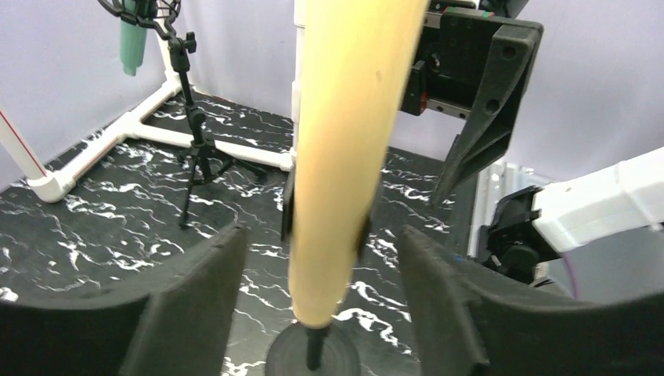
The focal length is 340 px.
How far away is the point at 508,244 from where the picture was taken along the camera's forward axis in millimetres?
395

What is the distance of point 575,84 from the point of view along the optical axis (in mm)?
541

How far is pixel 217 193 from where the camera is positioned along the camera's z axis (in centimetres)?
58.0

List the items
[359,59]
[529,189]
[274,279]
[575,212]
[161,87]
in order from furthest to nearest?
[161,87] > [274,279] > [529,189] > [575,212] > [359,59]

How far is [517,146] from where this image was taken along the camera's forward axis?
64.9 centimetres

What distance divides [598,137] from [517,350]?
69.2cm

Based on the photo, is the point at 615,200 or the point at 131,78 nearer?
the point at 615,200

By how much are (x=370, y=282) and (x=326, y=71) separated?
41.8cm

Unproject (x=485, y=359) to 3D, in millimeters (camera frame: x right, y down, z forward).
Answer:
(34, 36, 71)

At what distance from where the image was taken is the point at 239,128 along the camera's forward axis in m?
0.719

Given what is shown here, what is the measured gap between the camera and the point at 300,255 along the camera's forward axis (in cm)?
14.5

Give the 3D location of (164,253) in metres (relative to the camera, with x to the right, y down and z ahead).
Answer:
(-0.233, 0.090, 0.488)

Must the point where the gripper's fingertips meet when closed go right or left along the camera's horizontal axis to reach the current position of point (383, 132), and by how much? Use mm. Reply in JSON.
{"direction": "right", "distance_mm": 21}

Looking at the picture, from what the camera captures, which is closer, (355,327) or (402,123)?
(355,327)

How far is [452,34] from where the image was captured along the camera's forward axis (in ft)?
0.730

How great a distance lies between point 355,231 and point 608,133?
0.651 metres

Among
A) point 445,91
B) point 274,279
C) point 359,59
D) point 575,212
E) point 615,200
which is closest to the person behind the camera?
point 359,59

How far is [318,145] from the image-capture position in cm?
11.0

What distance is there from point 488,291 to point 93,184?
665 millimetres

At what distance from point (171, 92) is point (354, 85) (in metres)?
0.802

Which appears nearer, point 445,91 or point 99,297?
point 99,297

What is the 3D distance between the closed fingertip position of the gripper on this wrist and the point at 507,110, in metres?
0.161

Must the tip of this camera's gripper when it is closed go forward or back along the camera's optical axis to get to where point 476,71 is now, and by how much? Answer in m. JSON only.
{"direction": "forward", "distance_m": 0.082}

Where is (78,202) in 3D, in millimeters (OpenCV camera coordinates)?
(-403, 18, 546)

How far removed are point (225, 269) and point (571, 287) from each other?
21.30 inches

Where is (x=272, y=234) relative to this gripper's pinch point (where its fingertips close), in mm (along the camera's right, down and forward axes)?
(-80, 49, 375)

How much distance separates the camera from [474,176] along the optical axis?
0.657m
